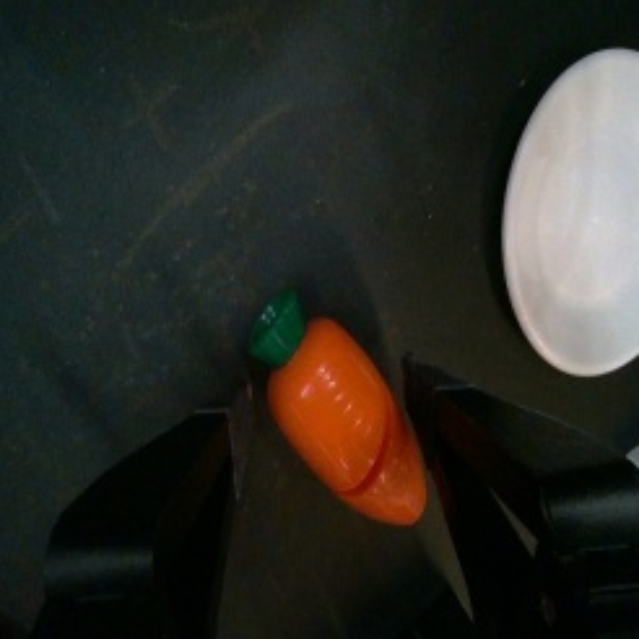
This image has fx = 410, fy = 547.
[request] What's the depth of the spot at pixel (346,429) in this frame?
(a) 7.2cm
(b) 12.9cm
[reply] (b) 12.9cm
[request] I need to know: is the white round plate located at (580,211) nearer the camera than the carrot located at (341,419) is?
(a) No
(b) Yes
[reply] (a) No
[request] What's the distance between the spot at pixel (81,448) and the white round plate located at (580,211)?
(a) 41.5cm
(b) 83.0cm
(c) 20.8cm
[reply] (c) 20.8cm
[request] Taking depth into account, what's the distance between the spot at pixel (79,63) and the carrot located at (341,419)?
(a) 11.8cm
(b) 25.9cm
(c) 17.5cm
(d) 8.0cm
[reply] (a) 11.8cm
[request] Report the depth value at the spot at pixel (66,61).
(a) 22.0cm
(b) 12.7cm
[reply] (b) 12.7cm
